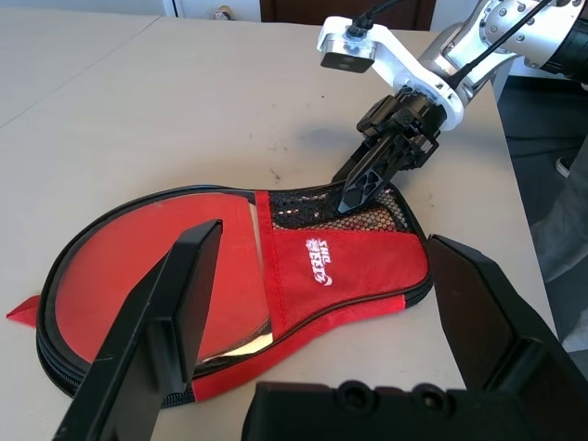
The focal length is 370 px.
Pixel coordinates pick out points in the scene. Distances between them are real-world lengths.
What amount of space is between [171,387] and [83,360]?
6.75 inches

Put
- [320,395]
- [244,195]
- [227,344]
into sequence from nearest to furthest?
[320,395], [227,344], [244,195]

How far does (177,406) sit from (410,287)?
170mm

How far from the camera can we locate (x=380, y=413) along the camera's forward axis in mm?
58

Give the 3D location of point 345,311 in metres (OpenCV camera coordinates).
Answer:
(0.035, 0.062, 0.248)

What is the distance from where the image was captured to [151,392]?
0.08m

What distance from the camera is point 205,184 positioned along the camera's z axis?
0.33 m

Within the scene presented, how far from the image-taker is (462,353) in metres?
0.10

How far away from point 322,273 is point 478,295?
17.3 cm

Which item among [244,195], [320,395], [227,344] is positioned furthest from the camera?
[244,195]

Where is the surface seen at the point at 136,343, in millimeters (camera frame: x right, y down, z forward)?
(-31, 24, 71)

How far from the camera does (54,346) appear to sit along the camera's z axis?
22.7 cm

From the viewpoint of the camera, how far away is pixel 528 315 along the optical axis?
8.2cm

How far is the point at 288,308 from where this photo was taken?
24.6 cm

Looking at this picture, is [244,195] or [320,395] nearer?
[320,395]

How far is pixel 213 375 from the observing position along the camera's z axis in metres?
0.22

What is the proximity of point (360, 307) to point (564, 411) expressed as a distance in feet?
0.59

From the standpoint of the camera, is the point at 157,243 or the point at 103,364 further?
the point at 157,243

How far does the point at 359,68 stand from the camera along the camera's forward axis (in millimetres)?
323

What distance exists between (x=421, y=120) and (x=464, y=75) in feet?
0.20

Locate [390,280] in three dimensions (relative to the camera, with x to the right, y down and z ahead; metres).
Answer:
(0.069, 0.043, 0.260)

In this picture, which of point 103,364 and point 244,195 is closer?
point 103,364
